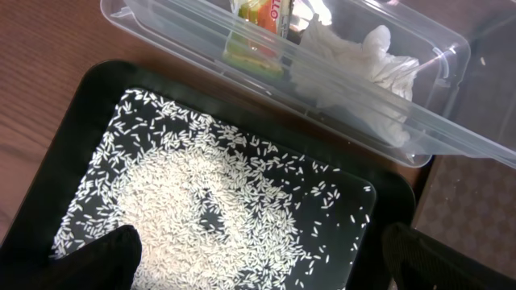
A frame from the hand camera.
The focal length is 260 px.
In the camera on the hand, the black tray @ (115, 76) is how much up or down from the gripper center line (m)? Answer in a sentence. Move 0.030m up.
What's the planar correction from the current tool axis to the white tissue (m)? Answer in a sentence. It needs 0.108m to the right and 0.033m up.
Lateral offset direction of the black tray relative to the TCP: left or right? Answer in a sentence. Pretty sure it's left.
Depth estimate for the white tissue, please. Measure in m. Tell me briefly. 0.215m from the camera.
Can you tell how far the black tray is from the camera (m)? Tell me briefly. Around 0.210m.
